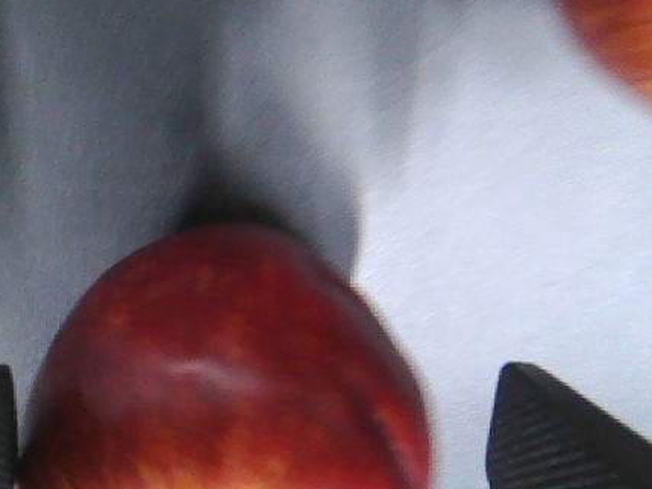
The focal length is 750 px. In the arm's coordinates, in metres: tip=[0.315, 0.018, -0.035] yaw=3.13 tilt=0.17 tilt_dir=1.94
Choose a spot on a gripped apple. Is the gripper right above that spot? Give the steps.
Gripped apple: pixel (223, 465)
Spot straight below the gripper: (258, 423)
Offset right in the image ≈ -0.006 m
Offset up in the image ≈ 0.005 m (as if seen from straight overhead; perspective puts the point's pixel below the landing spot)
Image right, in the arm's axes = (cos(yaw), sin(yaw)) = (cos(3.13), sin(3.13)) = (-1.000, 0.012)
Image up, in the arm's axes = (-sin(yaw), cos(yaw)) = (-0.012, -1.000)
Move = offset right × image right + offset up × image up = -0.006 × (-1.000, 0.012) + 0.005 × (-0.012, -1.000) = (0.006, -0.005) m
Target = tip + move = (0.315, 0.018) + (0.006, -0.005) = (0.321, 0.013) m
Length of the move = √(0.006² + (-0.005)²) = 0.008 m
Lined up (within 0.02 m)? 0.008 < 0.02, so yes
